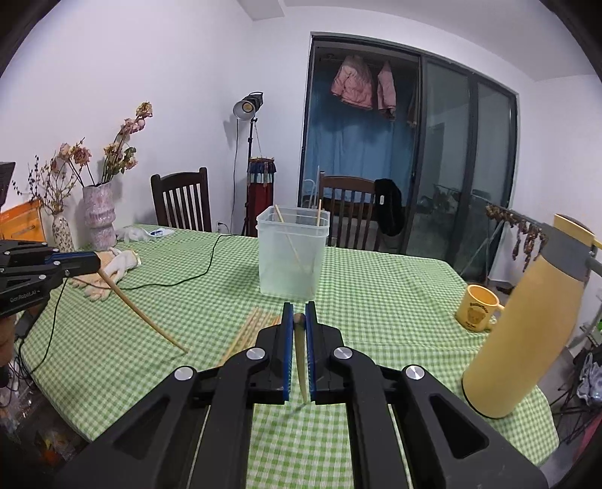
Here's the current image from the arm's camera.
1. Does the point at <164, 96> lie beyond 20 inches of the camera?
yep
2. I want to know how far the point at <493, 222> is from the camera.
~72.7 inches
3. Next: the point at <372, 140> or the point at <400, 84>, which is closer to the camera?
the point at <400, 84>
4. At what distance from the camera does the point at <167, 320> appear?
~15.5 inches
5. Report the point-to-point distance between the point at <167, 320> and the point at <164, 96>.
~46.4 inches
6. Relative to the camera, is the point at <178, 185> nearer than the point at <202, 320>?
nope
